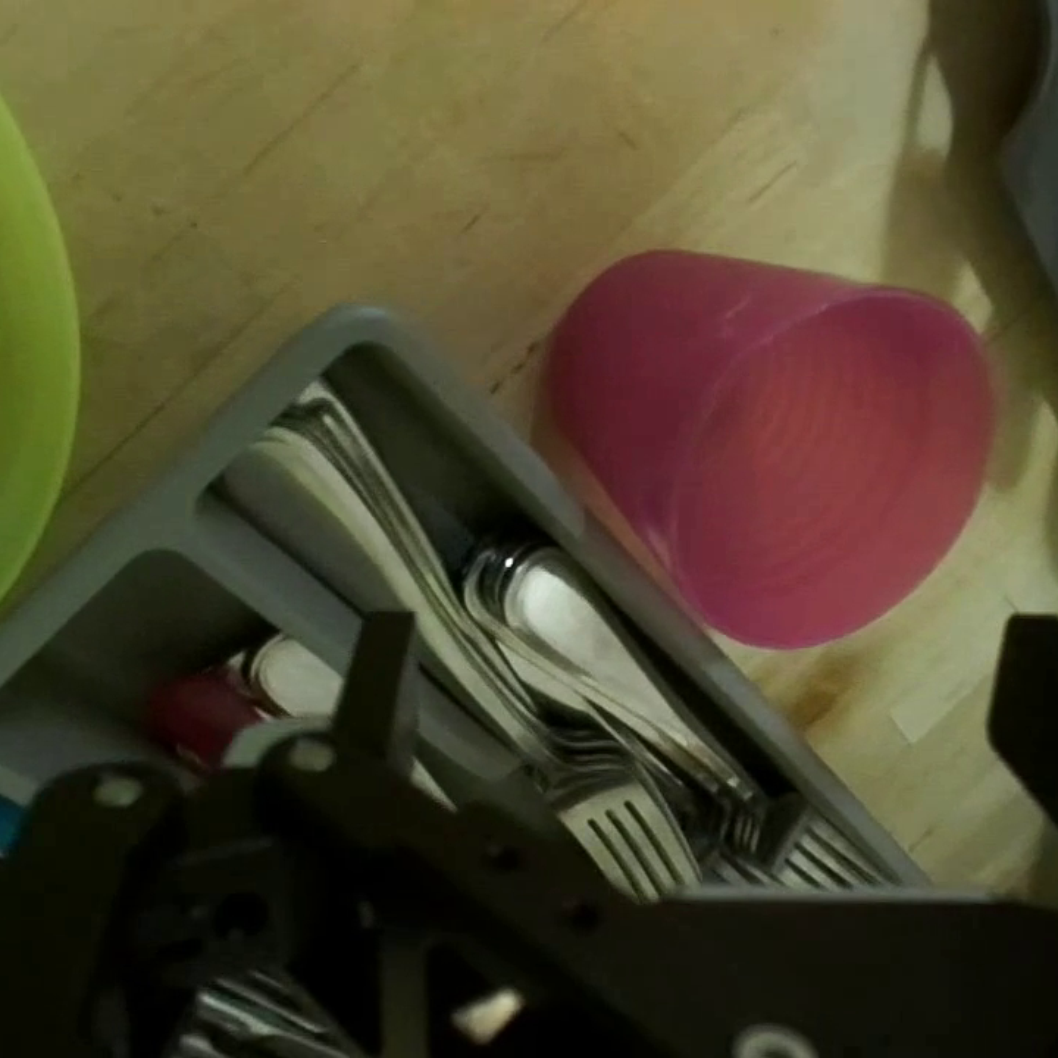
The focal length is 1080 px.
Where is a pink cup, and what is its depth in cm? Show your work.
Location: (767, 413)
Opposite edges: (724, 633), (795, 271)
Size in the image = √((795 - 724)² + (633 - 271)²) = 369 px
True size ≈ 7.3 cm
Depth = focal length × true size / size in the image = 1080 × 7.3 / 369 = 21.4 cm
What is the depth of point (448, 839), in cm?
9.4
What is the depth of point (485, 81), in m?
0.24
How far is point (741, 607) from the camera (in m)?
0.22
